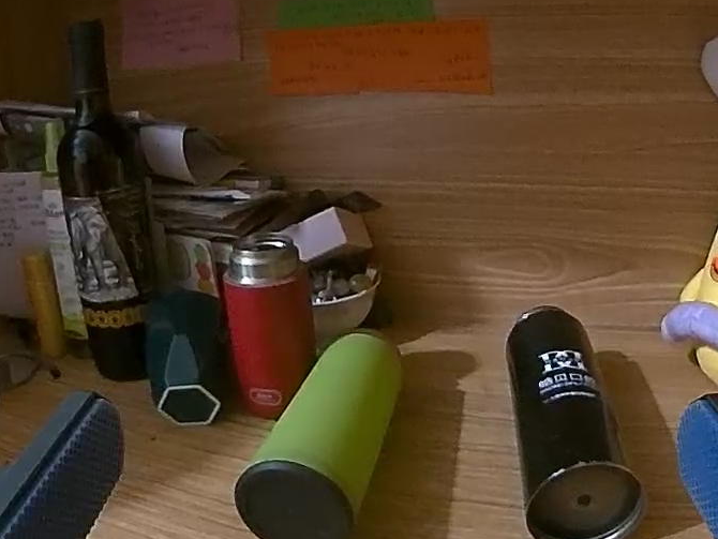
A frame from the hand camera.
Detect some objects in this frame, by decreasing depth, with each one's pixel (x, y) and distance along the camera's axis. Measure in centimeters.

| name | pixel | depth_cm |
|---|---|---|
| orange sticky note | [450, 55] | 55.9 |
| white bowl | [333, 319] | 54.9 |
| dark wine bottle | [102, 175] | 47.6 |
| red thermos | [268, 304] | 43.8 |

